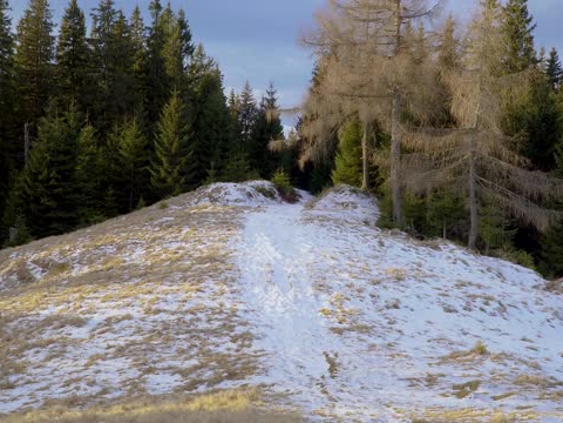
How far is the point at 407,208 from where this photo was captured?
80.8 feet

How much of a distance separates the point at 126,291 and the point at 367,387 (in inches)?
296

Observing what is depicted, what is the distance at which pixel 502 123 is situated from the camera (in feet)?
76.9

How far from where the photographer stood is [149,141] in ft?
138

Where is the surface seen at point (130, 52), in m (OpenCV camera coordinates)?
(-13.88, -14.65, 46.78)

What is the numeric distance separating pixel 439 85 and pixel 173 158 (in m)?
21.5

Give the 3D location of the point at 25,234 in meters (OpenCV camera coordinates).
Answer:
(-14.09, 1.26, 28.06)

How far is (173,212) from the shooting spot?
22.2 meters

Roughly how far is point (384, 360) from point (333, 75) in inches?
616

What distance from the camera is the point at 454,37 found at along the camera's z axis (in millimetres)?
20123

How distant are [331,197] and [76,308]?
1691 centimetres

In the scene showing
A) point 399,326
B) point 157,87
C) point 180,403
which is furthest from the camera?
point 157,87

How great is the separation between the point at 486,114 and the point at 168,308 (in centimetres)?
1326

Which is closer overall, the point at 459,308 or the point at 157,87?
the point at 459,308

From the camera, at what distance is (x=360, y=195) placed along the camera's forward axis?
2784 cm

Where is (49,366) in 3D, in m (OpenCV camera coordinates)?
(-4.44, 2.96, 9.77)

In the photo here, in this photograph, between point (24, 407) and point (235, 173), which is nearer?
point (24, 407)

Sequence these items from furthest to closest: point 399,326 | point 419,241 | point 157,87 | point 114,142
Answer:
point 157,87, point 114,142, point 419,241, point 399,326

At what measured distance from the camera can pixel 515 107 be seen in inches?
1049

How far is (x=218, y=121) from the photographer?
45.9 meters

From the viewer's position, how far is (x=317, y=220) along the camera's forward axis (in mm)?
20300

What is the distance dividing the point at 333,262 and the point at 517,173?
28.5 feet

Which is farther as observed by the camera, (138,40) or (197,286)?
(138,40)
